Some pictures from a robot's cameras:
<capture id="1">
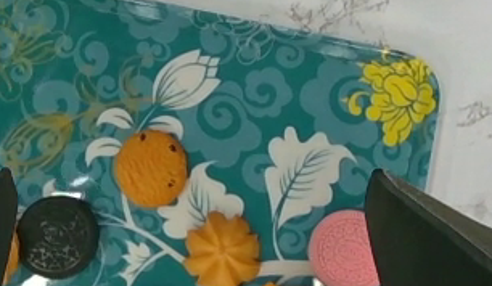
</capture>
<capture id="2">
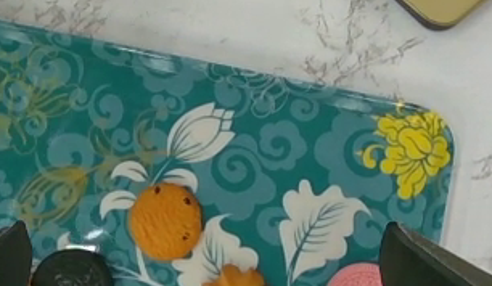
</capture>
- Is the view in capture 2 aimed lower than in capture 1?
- No
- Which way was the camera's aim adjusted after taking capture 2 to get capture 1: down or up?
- Down
